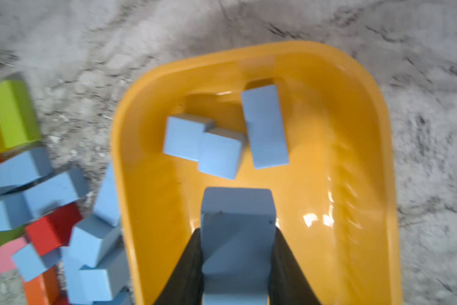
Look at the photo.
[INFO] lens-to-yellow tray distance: 17.2 cm
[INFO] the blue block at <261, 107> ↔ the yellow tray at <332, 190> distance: 8.9 cm
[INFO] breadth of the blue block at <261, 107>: 2.9 cm
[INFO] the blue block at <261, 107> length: 5.9 cm
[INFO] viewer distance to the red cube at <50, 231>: 19.5 cm
